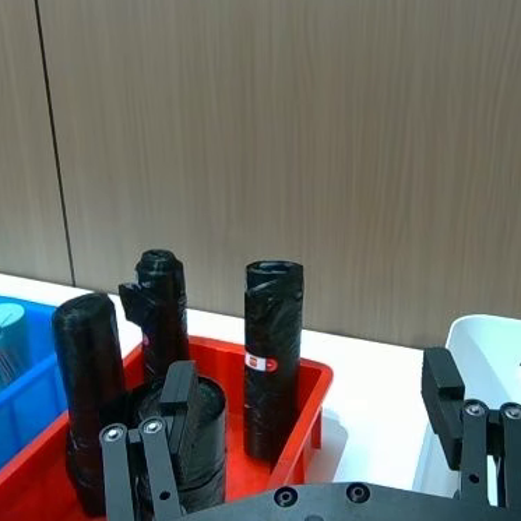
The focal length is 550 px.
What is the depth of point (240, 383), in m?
0.489
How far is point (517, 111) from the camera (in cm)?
51.1
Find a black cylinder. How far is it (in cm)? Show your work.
Location: (274, 295)
Endpoints: (246, 361), (298, 361)
Size in pixels = 298 - 246 = 52 px
Real size: about 4.1 cm
Distance = focal length * real size / size in pixels = 550 * 4.1 / 52 = 43.4 cm
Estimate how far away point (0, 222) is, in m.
0.753
